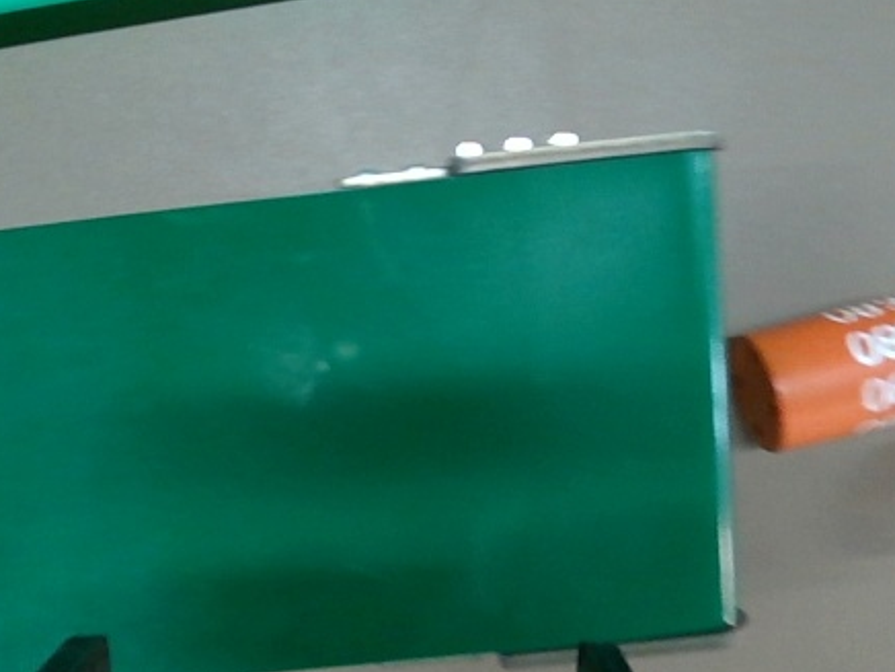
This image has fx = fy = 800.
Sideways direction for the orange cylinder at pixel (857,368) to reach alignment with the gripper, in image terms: left.
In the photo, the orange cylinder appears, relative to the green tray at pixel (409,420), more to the right.
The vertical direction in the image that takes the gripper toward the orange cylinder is up.
